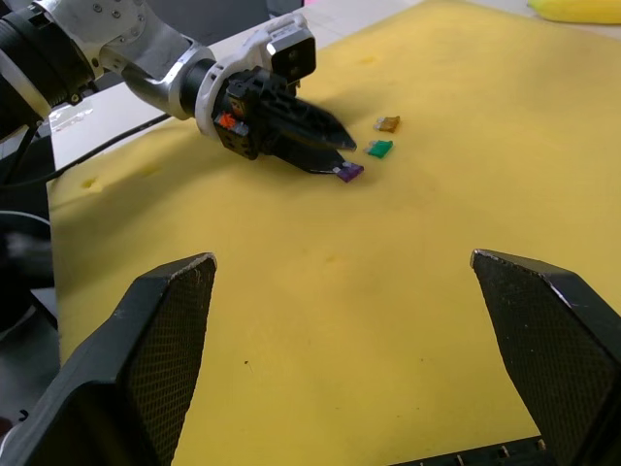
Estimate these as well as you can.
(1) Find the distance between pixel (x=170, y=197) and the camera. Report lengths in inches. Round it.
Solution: 12 in
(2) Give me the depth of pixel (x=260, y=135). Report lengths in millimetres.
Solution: 281 mm
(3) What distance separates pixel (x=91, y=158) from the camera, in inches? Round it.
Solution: 15 in
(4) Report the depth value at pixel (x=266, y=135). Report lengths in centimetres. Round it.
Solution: 28 cm
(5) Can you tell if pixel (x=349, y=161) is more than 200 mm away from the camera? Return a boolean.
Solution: true
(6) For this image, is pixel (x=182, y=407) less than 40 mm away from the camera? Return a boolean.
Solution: false
